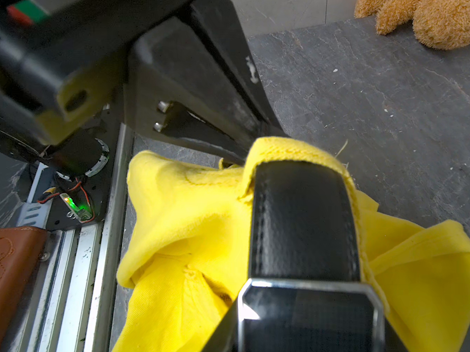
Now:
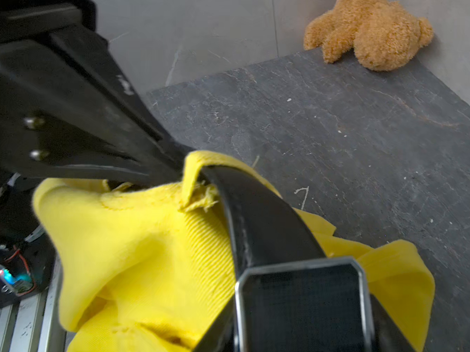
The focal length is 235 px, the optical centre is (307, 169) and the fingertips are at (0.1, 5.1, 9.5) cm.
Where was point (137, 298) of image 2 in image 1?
[200, 254]
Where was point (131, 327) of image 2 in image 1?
[196, 273]
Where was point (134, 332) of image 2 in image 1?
[197, 278]
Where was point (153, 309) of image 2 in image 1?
[210, 268]
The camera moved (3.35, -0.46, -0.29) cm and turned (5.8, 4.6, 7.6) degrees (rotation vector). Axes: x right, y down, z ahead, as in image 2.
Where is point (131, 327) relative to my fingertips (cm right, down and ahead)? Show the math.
Match in image 1: (196, 273)
Lens distortion: small
Without the rotation = (196, 273) rotated by (-5.8, -4.6, -7.6) degrees = (183, 325)
Disparity in x = 183 - 131 = 52 px
Pixels from centre = 183 - 307 = -124 px
Depth = (focal length * move right - pixels from centre * move ahead) / disparity = (235 * 3.35 - (-124) * (-0.29)) / 52 = (787.25 - 35.96) / 52 = 751.29 / 52 = 14.4 cm
Right of the camera ~ -10.8 cm
Down from the camera ~ 9.0 cm
Offset = (right, down, depth) - fingertips = (-10.8, 9.0, 14.4) - (0.1, 5.1, 9.5) = (-10.9, 3.9, 4.9) cm
Between the fingers? no
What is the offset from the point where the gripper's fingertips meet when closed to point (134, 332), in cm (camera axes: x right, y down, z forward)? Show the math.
Match in image 1: (197, 278)
Lens distortion: small
Without the rotation = (197, 278) rotated by (-5.8, -4.6, -7.6) degrees = (185, 330)
Disparity in x = 185 - 134 = 51 px
Pixels from centre = 185 - 307 = -122 px
Depth = (focal length * move right - pixels from centre * move ahead) / disparity = (235 * 3.35 - (-122) * (-0.29)) / 51 = (787.25 - 35.38) / 51 = 751.87 / 51 = 14.7 cm
Right of the camera ~ -10.8 cm
Down from the camera ~ 9.5 cm
Offset = (right, down, depth) - fingertips = (-10.8, 9.5, 14.7) - (0.1, 5.1, 9.5) = (-10.9, 4.4, 5.2) cm
Between the fingers? no
